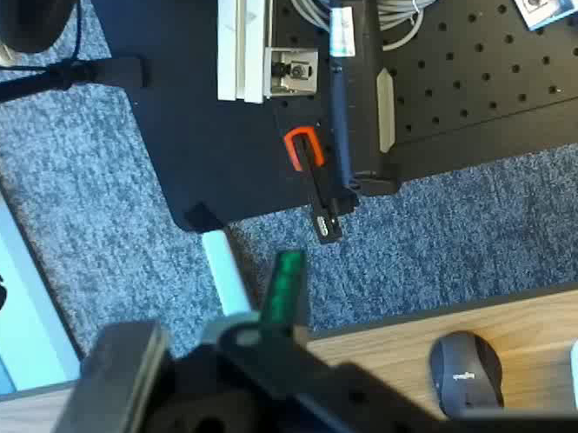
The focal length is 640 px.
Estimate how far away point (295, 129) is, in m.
0.585
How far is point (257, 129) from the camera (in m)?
0.598
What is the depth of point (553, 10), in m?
0.513
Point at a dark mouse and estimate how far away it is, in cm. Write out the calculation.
Pixel: (463, 356)
Edge pixels: (432, 379), (500, 364)
Span in the image = sqrt((500 - 432)**2 + (379 - 364)**2) = 70 px
Real span ~ 6.8 cm
Depth = focal length * real span / span in the image = 640 * 6.8 / 70 = 62.2 cm
